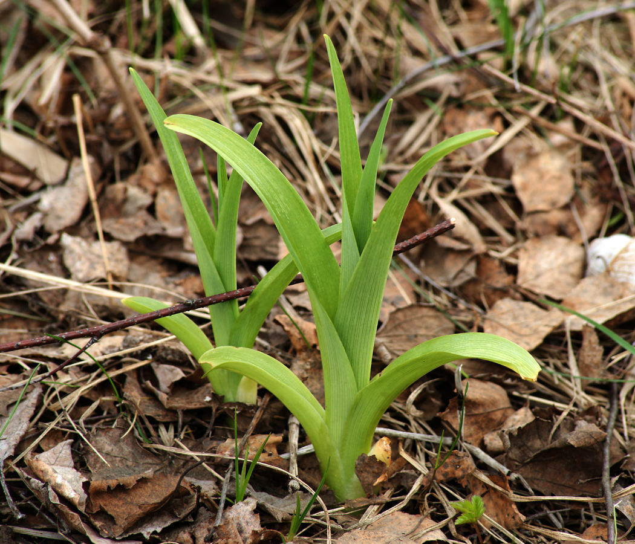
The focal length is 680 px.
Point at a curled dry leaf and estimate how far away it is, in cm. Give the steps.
Pixel: (522, 321)
Opposite edges: (486, 318), (559, 324)
Span in pixels = √((559 − 486)² + (324 − 318)²) = 73 px
Physical span ≈ 4.6 cm
Depth = focal length × physical span ÷ span in pixels = 680 × 4.6 ÷ 73 = 42.8 cm
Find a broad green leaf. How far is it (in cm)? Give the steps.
Pixel: (191, 213)
Opposite edges: (136, 72), (227, 340)
Span in pixels = √((227 − 136)² + (340 − 72)²) = 283 px
Physical span ≈ 13.6 cm
Depth = focal length × physical span ÷ span in pixels = 680 × 13.6 ÷ 283 = 32.7 cm
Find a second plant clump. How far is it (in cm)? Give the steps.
Pixel: (337, 290)
Opposite edges: (327, 36), (362, 493)
Span in pixels = √((362 − 327)² + (493 − 36)²) = 458 px
Physical span ≈ 19.7 cm
Depth = focal length × physical span ÷ span in pixels = 680 × 19.7 ÷ 458 = 29.2 cm
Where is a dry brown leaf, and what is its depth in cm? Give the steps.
Pixel: (394, 531)
Opposite edges: (335, 540), (439, 529)
Span in pixels = √((439 − 335)² + (540 − 529)²) = 105 px
Physical span ≈ 4.7 cm
Depth = focal length × physical span ÷ span in pixels = 680 × 4.7 ÷ 105 = 30.4 cm
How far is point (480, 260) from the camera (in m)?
0.48
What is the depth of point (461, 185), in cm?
52.8
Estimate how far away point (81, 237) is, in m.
0.47
